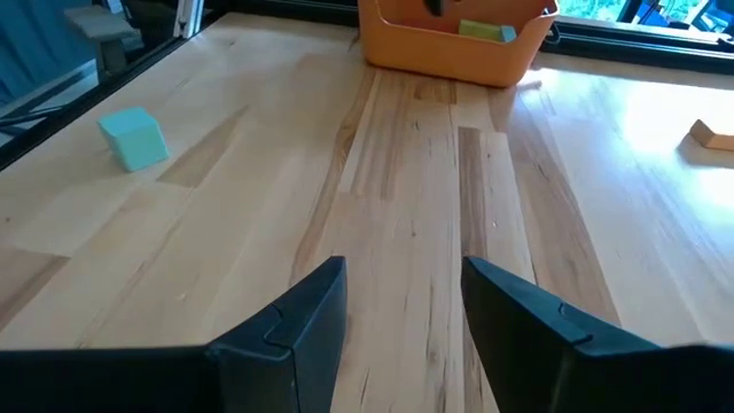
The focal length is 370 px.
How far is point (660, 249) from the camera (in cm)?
24.8
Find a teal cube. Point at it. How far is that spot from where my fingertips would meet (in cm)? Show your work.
Where the fingertips would meet: at (410, 270), depth ≈ 10.9 cm
Teal cube: at (131, 130), depth ≈ 24.6 cm
Forward = object depth - fingertip depth = 24.6 - 10.9 = 13.7 cm
Right of the fingertips ≈ -17.2 cm
Down from the fingertips ≈ -7.0 cm
Straight-line distance = sqrt(forward^2 + right^2 + down^2) = sqrt(13.7^2 + (-17.2)^2 + (-7.0)^2) = 23.1 cm
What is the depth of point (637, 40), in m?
0.510
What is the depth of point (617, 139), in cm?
34.7
